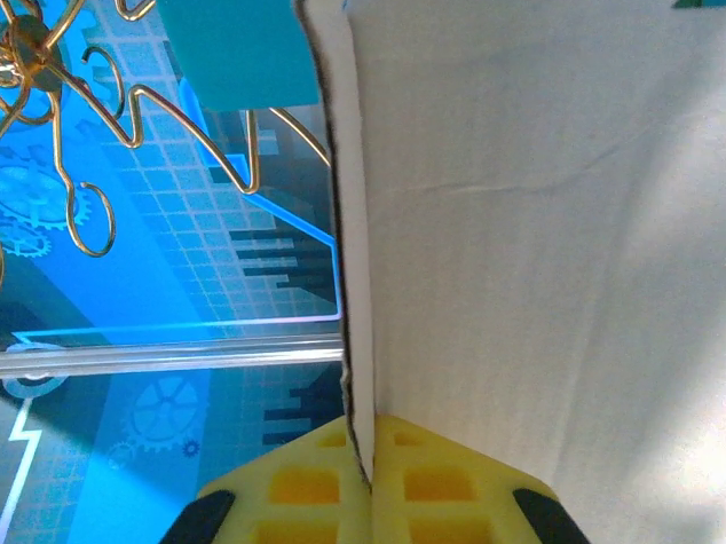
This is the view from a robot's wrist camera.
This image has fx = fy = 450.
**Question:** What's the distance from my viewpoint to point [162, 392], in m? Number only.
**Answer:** 0.842

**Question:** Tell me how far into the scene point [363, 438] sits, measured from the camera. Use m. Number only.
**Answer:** 0.072

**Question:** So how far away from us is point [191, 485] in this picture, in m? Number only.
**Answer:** 0.748

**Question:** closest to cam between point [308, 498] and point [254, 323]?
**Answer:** point [308, 498]

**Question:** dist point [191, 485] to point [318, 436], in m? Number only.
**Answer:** 0.796

